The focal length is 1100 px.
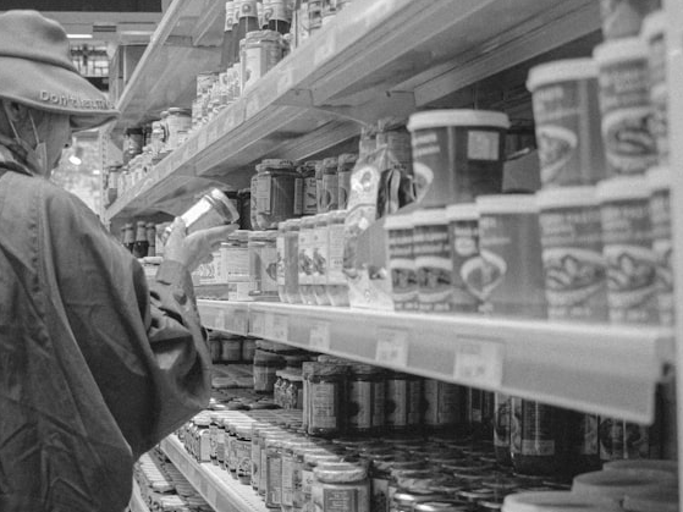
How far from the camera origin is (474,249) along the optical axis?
1.37 metres

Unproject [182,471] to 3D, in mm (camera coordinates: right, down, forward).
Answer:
(-554, 749, 3805)

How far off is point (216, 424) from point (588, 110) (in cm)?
238

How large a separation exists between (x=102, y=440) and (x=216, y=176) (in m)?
2.08

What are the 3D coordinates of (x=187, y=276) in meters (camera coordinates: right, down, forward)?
(-0.39, 0.05, 2.73)

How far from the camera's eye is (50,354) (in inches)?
89.1

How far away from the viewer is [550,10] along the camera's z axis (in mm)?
1721

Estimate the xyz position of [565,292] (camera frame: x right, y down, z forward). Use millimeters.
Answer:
(223, 36, 1120)

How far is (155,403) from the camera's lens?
2.42 meters

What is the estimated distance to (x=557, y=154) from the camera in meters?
1.15

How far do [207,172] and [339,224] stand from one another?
2194 mm

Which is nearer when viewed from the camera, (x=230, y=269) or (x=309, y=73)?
(x=309, y=73)

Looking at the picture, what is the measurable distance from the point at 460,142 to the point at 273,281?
1177 millimetres

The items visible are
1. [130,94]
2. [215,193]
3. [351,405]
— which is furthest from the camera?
[130,94]

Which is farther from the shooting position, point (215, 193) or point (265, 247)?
point (215, 193)

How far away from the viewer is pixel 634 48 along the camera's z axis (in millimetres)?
1024

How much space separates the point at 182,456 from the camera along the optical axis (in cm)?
382

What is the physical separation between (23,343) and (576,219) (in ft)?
4.84

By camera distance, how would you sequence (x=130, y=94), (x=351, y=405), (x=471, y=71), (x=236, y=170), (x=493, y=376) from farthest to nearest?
1. (x=130, y=94)
2. (x=236, y=170)
3. (x=351, y=405)
4. (x=471, y=71)
5. (x=493, y=376)

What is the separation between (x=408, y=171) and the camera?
1915mm

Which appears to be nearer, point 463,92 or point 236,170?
point 463,92

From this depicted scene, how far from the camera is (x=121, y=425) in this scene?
2414 mm

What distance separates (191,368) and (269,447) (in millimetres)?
268
